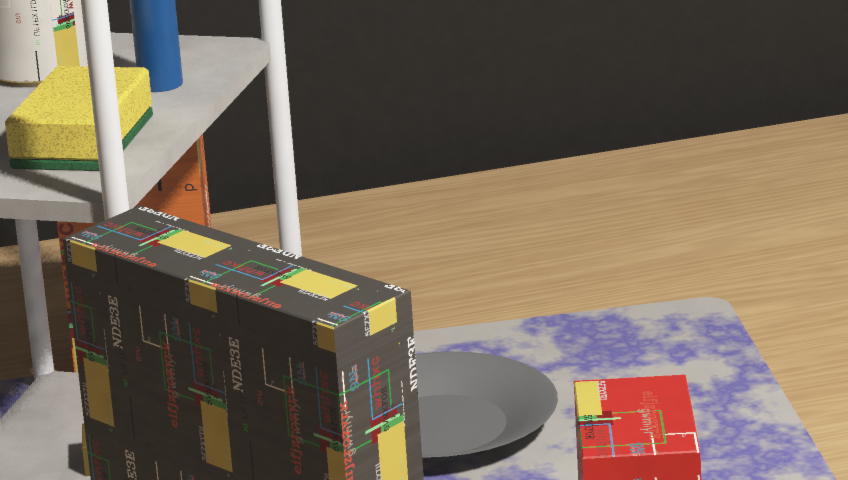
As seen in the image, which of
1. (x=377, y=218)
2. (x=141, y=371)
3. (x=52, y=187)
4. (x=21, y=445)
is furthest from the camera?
(x=377, y=218)

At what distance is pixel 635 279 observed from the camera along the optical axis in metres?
2.21

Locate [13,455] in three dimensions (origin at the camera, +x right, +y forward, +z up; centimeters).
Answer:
(-26.5, 198.2, -13.9)

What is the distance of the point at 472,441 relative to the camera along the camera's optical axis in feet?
6.49

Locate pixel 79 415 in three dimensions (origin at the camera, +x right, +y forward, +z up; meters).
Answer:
(-0.228, 2.031, -0.116)

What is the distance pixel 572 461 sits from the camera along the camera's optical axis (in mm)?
1953

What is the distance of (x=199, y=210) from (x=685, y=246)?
15.60 inches

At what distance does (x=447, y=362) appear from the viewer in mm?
2062

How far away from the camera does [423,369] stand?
2.06 meters

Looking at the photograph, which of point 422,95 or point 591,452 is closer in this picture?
point 591,452

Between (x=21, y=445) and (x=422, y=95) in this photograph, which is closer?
(x=21, y=445)

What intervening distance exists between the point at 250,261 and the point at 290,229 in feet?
1.51

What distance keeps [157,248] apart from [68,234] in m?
0.52

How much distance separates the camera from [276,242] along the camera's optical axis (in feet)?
7.60

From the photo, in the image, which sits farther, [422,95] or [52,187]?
[422,95]

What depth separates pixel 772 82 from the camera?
8.238 ft

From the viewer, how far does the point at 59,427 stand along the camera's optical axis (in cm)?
201.6

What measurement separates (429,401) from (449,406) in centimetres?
1.6

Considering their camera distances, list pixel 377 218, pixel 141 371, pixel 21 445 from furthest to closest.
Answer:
1. pixel 377 218
2. pixel 21 445
3. pixel 141 371

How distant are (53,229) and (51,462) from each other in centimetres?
45.1

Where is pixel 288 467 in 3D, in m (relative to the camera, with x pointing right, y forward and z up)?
(-0.067, 1.514, -0.112)

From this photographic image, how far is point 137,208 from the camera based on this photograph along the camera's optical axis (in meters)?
1.61

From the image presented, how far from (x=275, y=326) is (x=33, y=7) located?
46.0 cm
